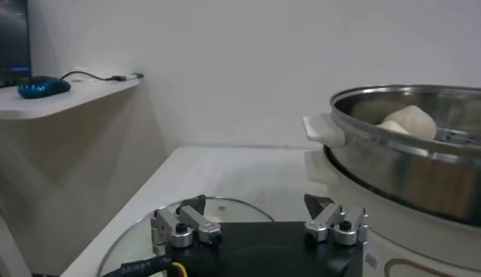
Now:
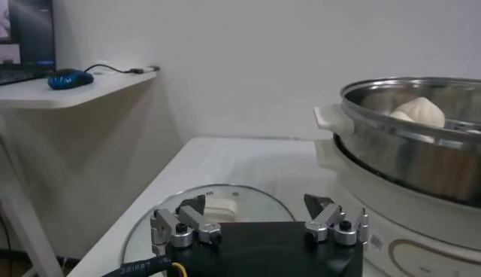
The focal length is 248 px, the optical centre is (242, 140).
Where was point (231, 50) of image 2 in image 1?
[217, 56]
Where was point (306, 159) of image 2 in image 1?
[295, 168]
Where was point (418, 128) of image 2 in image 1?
[412, 140]
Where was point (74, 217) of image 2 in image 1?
[53, 232]
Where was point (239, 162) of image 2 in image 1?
[226, 172]
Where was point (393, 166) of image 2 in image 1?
[386, 181]
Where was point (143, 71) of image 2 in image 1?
[125, 79]
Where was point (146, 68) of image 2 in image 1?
[129, 75]
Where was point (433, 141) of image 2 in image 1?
[427, 154]
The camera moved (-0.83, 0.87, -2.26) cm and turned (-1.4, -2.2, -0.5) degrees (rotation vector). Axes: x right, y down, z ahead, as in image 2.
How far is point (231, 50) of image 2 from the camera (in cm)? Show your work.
Same point in image 1: (217, 56)
Lens distortion: small
Without the rotation = (217, 56) rotated by (1.4, 2.2, 0.5) degrees = (227, 49)
Parallax in x = 227 − 231 = -4 px, too small to triangulate
Estimated depth ≈ 67.4 cm
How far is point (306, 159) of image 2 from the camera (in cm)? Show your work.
Same point in image 1: (295, 168)
Lens distortion: small
Without the rotation = (295, 168) rotated by (1.4, 2.2, 0.5) degrees = (305, 163)
Parallax in y = 163 − 159 = 4 px, too small to triangulate
Estimated depth ≈ 63.2 cm
